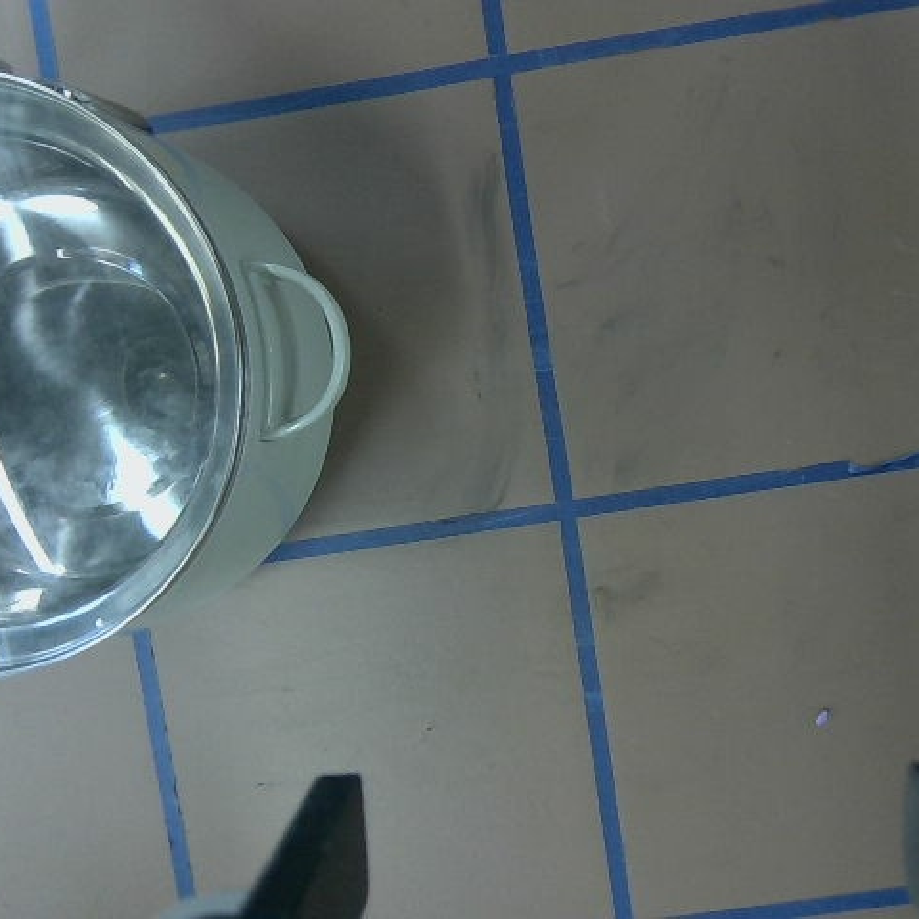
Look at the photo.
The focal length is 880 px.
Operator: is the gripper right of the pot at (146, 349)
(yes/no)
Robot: Yes.
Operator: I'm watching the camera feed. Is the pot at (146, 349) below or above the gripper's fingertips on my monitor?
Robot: The pot at (146, 349) appears above the gripper's fingertips in the shot.
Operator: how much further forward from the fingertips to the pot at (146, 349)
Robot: The pot at (146, 349): 28.0 cm.
